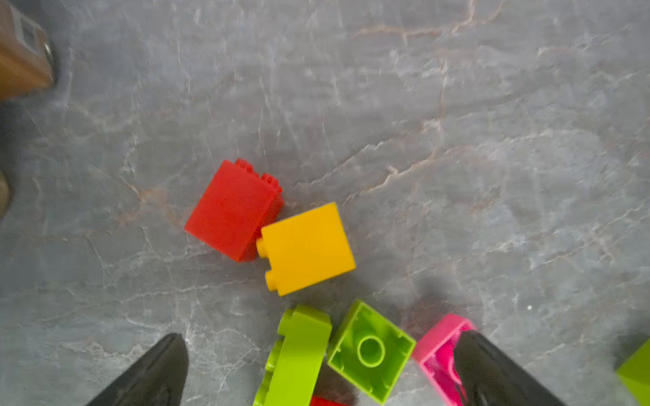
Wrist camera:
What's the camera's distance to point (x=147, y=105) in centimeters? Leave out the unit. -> 18.4
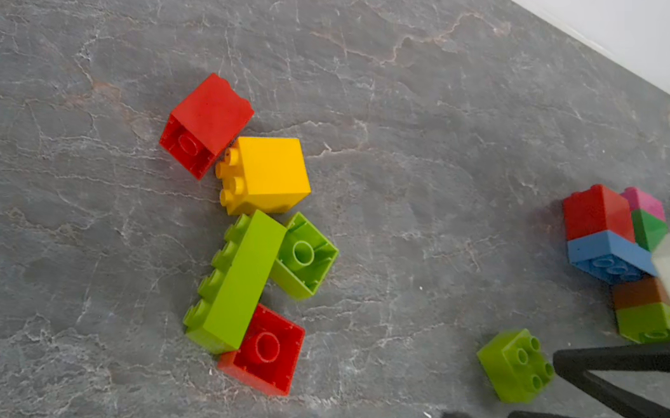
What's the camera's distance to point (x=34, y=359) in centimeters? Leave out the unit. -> 16.3
